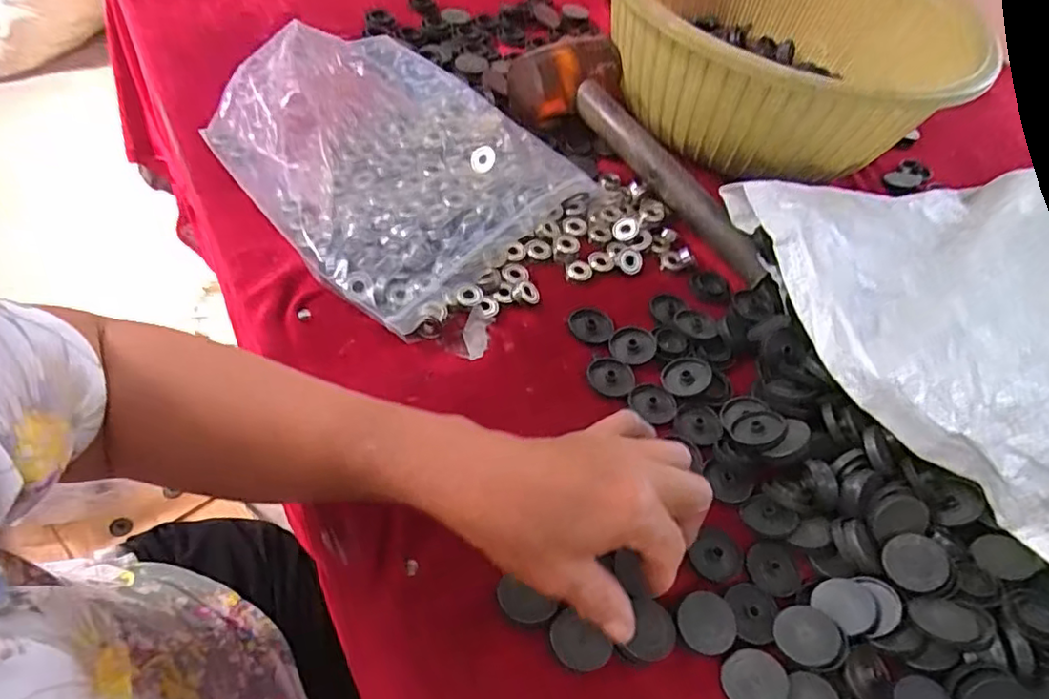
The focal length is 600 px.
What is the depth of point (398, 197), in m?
0.46
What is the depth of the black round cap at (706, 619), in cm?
32.9
